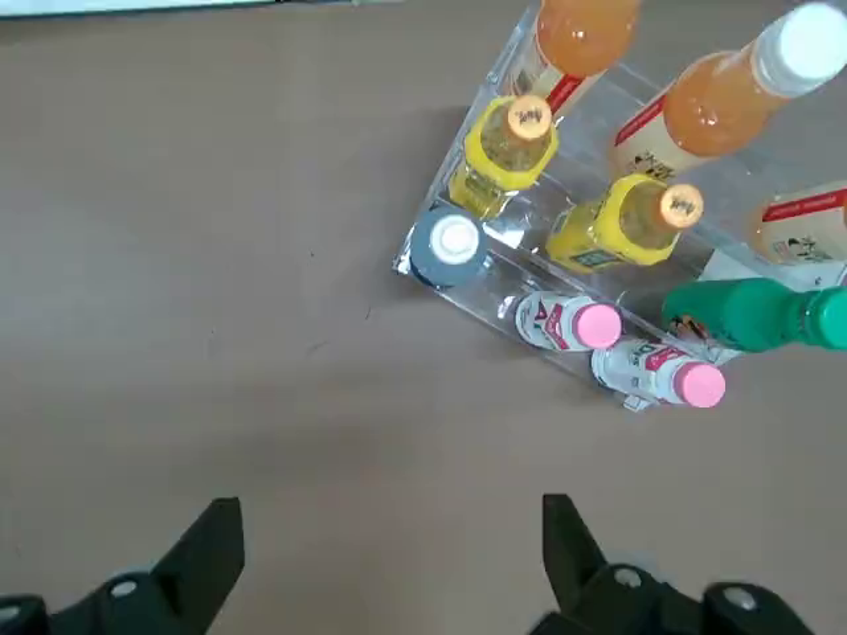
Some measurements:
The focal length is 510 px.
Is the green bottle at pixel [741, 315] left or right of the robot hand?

right

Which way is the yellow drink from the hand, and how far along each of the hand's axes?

right: 65 mm, then up: 145 mm, then forward: 209 mm

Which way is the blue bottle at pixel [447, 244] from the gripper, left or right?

right

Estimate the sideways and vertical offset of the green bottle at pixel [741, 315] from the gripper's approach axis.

right: 273 mm, then up: 26 mm

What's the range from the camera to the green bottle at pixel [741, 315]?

427 mm

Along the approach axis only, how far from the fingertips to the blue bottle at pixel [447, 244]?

266 mm

